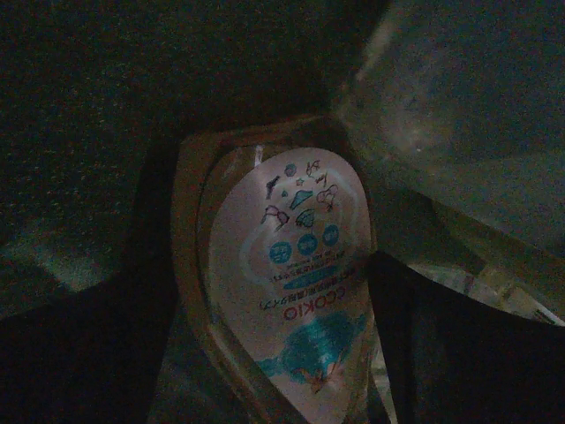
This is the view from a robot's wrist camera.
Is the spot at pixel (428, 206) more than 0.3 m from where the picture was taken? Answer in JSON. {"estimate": false}
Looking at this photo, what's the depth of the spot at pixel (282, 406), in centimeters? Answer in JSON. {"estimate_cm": 12.4}
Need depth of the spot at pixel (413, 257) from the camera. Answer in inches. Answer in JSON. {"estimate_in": 7.3}
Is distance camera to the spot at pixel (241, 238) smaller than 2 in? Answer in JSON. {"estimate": false}
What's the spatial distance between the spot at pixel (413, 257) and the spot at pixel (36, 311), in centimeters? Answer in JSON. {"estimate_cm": 16.5}
